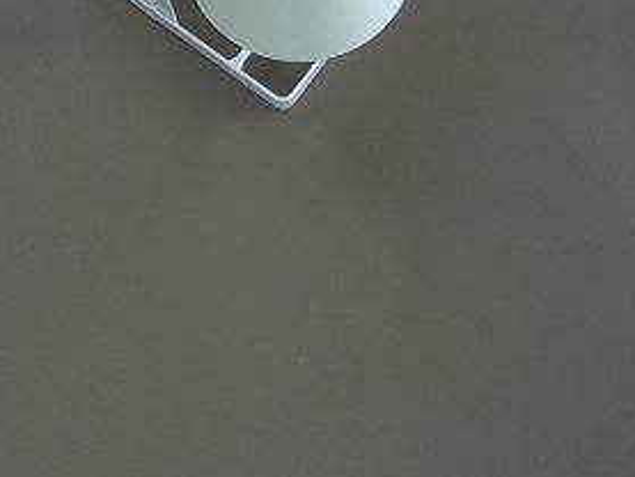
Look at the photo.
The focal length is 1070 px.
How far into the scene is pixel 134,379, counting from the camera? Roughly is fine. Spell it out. forty-one centimetres
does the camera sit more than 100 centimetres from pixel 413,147 no
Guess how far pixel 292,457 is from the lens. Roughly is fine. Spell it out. forty-one centimetres
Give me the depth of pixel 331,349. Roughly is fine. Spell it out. forty-two centimetres
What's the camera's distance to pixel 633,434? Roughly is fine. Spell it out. forty-two centimetres
